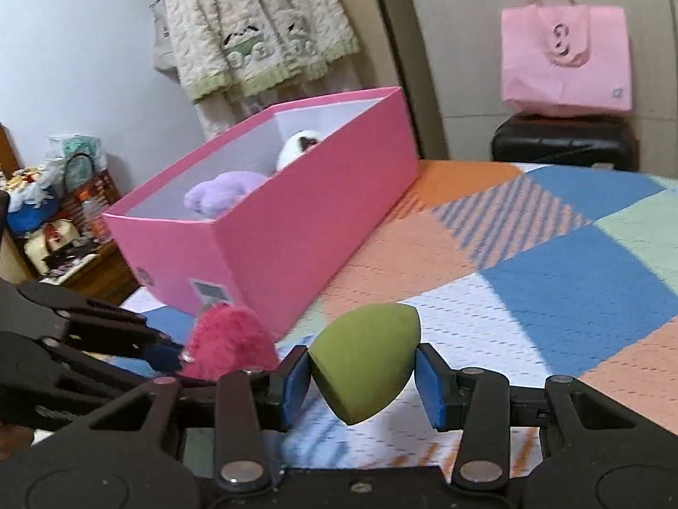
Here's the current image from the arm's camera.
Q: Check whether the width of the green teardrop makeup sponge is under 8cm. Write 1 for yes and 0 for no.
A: 1
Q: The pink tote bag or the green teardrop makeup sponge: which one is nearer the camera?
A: The green teardrop makeup sponge
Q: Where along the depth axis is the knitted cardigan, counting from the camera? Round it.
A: 94cm
